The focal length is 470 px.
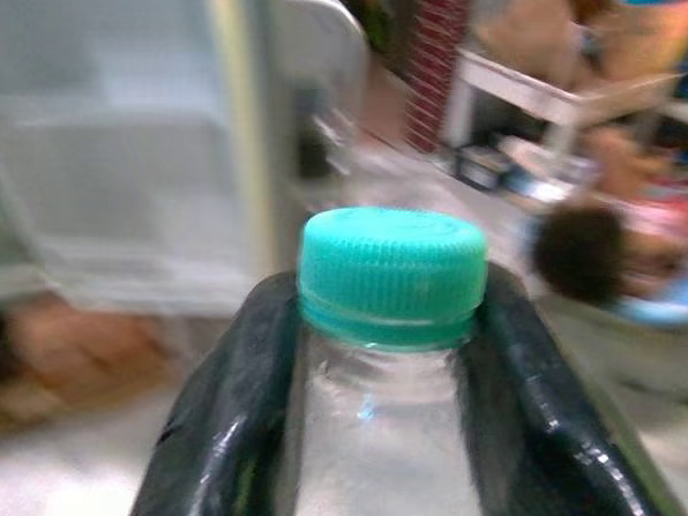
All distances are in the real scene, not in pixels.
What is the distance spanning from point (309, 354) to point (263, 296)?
1.2 cm

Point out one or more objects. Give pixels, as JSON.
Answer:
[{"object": "clear water bottle", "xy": [389, 441]}]

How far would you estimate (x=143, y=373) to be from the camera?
100.9 cm

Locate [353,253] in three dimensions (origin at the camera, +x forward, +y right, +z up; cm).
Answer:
(6.8, 0.1, 0.1)

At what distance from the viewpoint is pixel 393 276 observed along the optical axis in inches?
2.64

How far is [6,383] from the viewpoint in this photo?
0.97m

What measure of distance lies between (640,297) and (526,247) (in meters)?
0.23

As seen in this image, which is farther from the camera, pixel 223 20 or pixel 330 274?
pixel 223 20

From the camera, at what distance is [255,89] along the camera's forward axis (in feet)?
1.97

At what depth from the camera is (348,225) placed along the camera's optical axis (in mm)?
72

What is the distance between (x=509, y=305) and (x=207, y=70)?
0.63m

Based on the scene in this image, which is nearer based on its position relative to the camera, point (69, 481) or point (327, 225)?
point (327, 225)

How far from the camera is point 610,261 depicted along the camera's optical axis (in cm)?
86.6

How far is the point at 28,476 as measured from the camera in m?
0.89

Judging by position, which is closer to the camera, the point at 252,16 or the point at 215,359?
the point at 215,359

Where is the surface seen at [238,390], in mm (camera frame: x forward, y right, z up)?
(60, -14, -17)

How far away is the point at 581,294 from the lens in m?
0.88
